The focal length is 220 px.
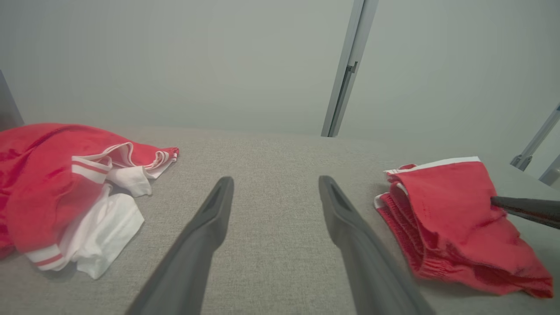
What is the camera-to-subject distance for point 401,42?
2.088 ft

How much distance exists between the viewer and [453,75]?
705 mm

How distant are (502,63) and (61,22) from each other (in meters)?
1.293

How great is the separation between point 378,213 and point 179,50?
59.5 centimetres

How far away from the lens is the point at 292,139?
1.452 feet

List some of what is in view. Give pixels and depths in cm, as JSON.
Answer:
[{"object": "crumpled garment", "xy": [48, 174], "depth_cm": 20.7}, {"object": "folded garment", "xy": [446, 210], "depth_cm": 21.2}]

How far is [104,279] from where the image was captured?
0.170 metres

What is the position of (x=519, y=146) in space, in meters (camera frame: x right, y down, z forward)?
(1.029, -0.026, 0.889)

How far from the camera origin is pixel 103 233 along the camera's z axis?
17.9 centimetres

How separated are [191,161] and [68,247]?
0.578ft

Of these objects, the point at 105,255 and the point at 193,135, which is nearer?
the point at 105,255

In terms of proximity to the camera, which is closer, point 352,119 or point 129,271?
point 129,271

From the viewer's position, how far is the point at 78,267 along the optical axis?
16.8cm

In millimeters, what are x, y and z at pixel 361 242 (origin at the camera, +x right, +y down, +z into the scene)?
(25, 28, 68)

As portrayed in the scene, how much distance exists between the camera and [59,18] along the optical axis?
481 millimetres

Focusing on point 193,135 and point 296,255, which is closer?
point 296,255

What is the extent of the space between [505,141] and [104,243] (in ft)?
4.250

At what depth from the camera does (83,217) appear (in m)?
0.182
